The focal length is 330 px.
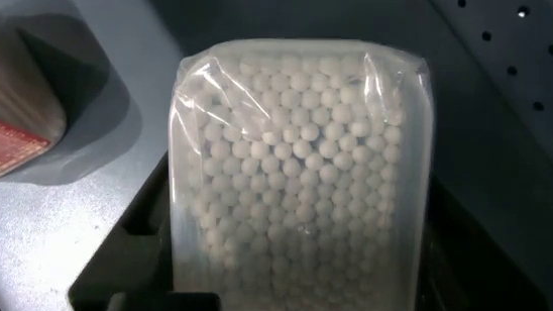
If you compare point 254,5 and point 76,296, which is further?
point 254,5

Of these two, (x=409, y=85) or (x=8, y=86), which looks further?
(x=8, y=86)

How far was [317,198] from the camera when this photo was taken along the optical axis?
8.4cm

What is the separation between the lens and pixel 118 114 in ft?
0.560

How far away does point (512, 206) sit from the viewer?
20.2 cm

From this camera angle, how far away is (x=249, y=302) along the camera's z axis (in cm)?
8.5

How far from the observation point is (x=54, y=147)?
162 millimetres

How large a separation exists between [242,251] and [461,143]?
17.2 centimetres

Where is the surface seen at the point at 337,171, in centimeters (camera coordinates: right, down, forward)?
(1.5, 0.4, 8.3)

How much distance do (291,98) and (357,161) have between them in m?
0.023

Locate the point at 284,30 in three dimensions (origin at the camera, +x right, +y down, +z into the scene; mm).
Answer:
(4, -76, 201)

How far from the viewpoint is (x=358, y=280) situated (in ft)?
0.287

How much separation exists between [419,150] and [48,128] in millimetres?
157

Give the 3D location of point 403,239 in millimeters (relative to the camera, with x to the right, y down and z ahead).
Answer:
(33, 22, 88)

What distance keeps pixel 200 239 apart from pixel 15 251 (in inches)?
4.96

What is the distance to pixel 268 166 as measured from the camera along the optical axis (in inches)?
3.18

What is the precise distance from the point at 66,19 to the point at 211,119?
0.157 meters

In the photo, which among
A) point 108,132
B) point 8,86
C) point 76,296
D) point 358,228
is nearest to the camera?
point 76,296

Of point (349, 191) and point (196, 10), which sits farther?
point (196, 10)

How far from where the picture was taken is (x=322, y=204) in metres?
0.084

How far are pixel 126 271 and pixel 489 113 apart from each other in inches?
8.68

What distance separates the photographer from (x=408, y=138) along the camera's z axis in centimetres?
8.5

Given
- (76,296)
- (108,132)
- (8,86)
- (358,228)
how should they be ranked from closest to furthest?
(76,296)
(358,228)
(8,86)
(108,132)
